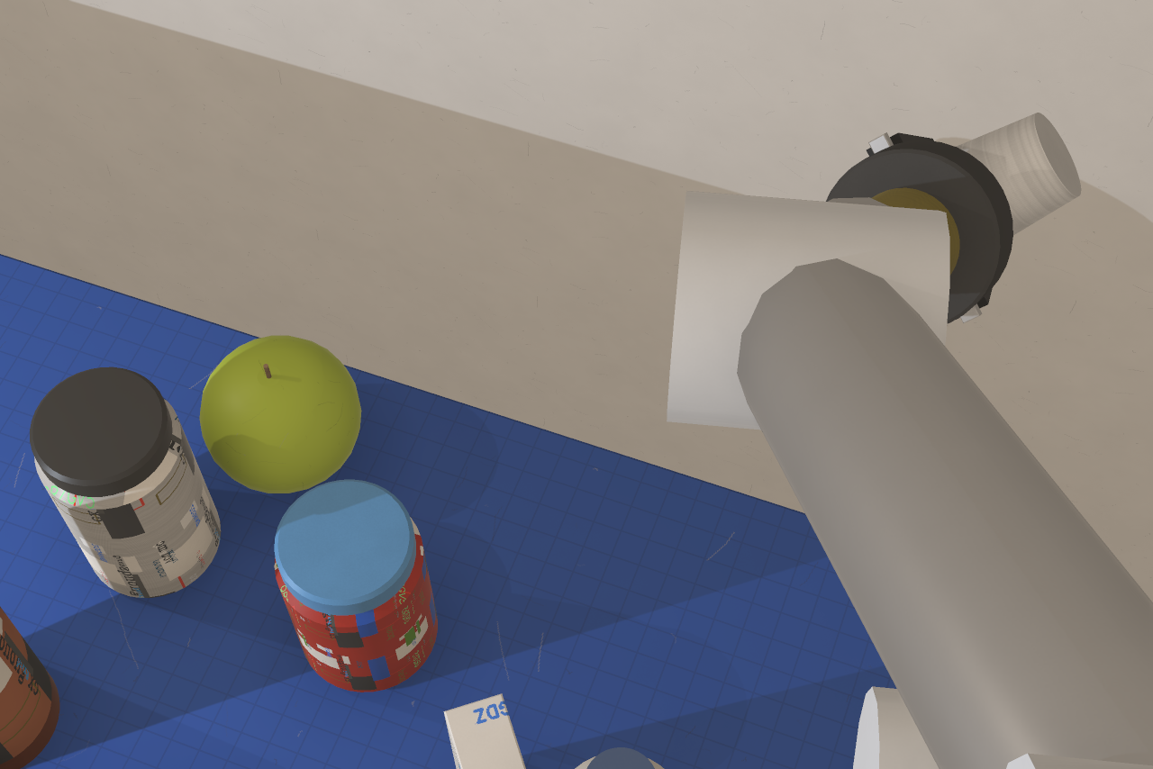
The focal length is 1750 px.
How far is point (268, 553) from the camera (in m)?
0.915
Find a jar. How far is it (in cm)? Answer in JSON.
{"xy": [356, 584], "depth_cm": 78.7}
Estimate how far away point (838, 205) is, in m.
0.650
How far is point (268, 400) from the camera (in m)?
0.875
